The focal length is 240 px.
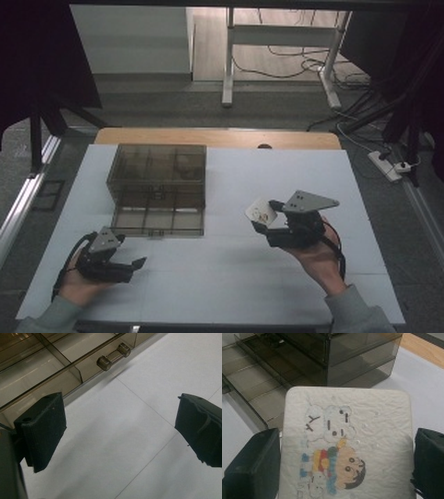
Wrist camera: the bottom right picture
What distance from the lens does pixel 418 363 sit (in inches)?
15.84

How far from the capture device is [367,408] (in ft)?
0.33

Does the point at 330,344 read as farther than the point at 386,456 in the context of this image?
Yes

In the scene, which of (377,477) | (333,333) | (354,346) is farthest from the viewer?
(354,346)

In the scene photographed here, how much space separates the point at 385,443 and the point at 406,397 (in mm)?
23

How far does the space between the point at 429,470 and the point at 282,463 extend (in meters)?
0.06

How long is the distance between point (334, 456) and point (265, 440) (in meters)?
0.03

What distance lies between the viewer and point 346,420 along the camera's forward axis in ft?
0.33

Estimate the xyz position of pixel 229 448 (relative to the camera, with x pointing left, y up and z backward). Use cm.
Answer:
(11.7, -3.6, -26.2)

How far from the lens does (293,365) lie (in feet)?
1.02

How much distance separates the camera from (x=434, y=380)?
0.37 metres

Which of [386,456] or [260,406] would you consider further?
[260,406]

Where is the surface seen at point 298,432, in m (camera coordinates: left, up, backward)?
(0.014, -0.007, -0.097)

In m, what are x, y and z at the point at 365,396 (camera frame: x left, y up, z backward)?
(-0.014, 0.008, -0.104)

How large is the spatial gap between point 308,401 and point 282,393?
0.778 ft

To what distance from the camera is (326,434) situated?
3.82 inches

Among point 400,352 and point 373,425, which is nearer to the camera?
point 373,425

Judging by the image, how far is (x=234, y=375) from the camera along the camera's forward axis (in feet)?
1.15

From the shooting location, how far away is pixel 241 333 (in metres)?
0.41

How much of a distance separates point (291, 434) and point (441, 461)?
0.185 feet

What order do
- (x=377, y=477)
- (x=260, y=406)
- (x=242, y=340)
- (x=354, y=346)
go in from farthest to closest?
(x=242, y=340) → (x=260, y=406) → (x=354, y=346) → (x=377, y=477)

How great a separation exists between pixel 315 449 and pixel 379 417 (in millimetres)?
30

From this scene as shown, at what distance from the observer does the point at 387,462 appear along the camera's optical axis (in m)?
0.10
